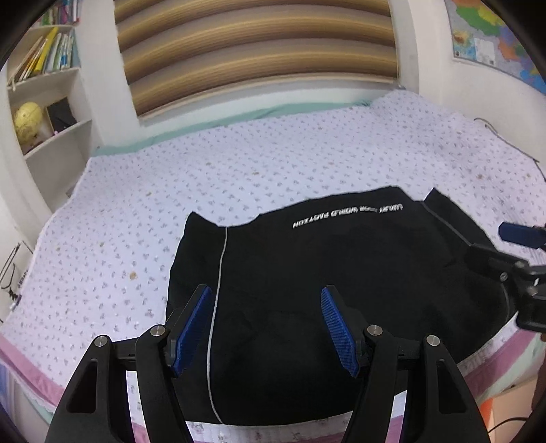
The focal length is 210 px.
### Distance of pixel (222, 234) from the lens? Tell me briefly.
36.0 centimetres from the camera.

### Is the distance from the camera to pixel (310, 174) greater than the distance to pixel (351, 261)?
yep

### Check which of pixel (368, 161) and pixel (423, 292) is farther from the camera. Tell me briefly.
Looks like pixel (368, 161).

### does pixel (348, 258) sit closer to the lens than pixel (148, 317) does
yep

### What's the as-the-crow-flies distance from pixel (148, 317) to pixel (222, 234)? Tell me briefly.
My estimate is 20.9 centimetres.

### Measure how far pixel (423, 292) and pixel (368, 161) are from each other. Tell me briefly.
It's about 49.7 centimetres.

